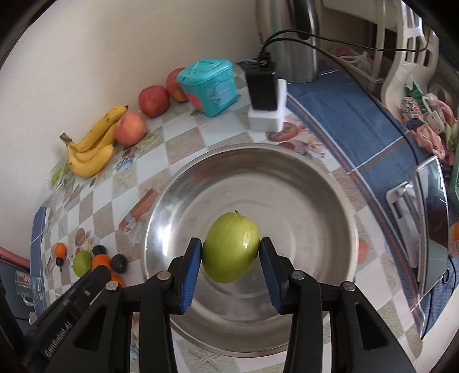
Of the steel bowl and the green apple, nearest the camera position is the green apple.
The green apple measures 36 millimetres across.
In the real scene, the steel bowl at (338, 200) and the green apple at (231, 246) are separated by 123 millimetres, point to point.
